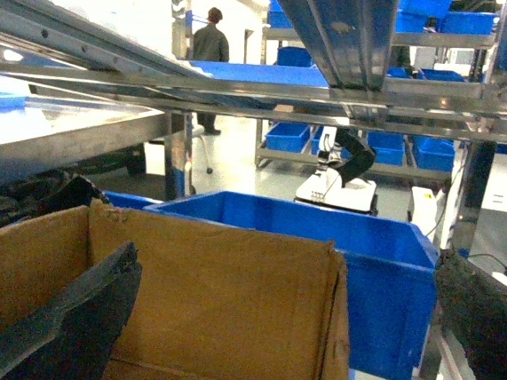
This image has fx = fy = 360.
Is the box seen at 236,304 to the gripper's left or to its right?
Should be left.
By how much should the gripper move forward to bring its tips level with the box seen at 236,304?
Looks like 202 mm.
